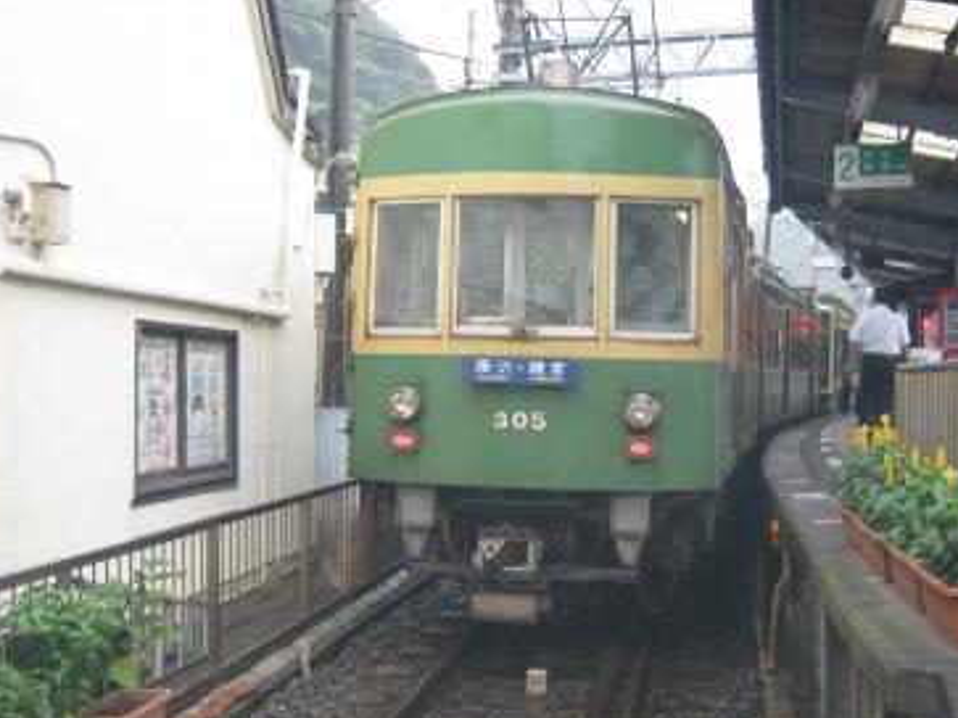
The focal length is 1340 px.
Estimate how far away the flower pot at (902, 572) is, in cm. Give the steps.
Edges: (894, 546), (913, 607)
Real size ≈ 21.5 cm
Apparent size = √((913 − 894)² + (607 − 546)²) = 64 px
Distance = focal length × real size / apparent size = 1340 × 21.5 / 64 = 450.2 cm
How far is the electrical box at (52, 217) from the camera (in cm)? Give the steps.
Edges: (49, 180), (49, 246)
Real size ≈ 31.3 cm
Apparent size = 246 − 180 = 66 px
Distance = focal length × real size / apparent size = 1340 × 31.3 / 66 = 635.5 cm
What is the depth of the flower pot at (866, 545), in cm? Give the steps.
Edges: (841, 510), (889, 570)
Real size ≈ 31.4 cm
Apparent size = √((889 − 841)² + (570 − 510)²) = 77 px
Distance = focal length × real size / apparent size = 1340 × 31.4 / 77 = 546.4 cm
